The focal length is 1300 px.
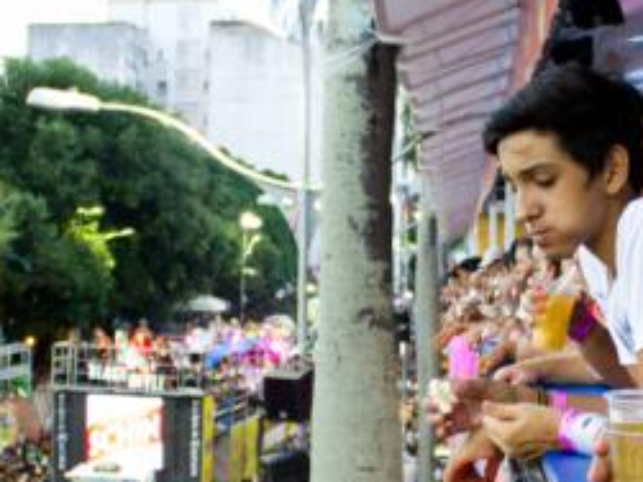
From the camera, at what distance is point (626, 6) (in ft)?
29.5

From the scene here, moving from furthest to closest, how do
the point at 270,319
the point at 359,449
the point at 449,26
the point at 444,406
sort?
the point at 270,319
the point at 449,26
the point at 359,449
the point at 444,406

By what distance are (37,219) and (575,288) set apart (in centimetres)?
4243

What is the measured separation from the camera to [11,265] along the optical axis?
44774 mm

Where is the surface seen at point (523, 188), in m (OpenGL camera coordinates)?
(0.57, 0.15, -3.63)

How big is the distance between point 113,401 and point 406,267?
23151mm

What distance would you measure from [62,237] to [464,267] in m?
28.3

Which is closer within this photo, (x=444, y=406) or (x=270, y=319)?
(x=444, y=406)

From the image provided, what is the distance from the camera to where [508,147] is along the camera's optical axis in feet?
12.1

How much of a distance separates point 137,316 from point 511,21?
42.5 meters

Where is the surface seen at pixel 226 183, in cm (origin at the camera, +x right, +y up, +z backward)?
(-447, 272, -6370)

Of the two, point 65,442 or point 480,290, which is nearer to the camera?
point 480,290

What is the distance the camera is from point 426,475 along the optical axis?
17715 mm

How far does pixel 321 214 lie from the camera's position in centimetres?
768

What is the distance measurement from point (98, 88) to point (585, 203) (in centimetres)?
5124

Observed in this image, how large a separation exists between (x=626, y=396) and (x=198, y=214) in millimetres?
52469

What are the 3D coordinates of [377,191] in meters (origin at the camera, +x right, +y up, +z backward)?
(0.32, 0.27, -7.26)

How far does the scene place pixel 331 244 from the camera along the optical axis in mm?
7406

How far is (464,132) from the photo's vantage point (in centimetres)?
1787

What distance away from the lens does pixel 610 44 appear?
9.49 metres

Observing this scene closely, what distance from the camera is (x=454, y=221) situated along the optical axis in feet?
117

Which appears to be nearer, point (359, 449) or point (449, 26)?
point (359, 449)

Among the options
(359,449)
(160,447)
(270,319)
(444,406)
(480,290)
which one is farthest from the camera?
(270,319)
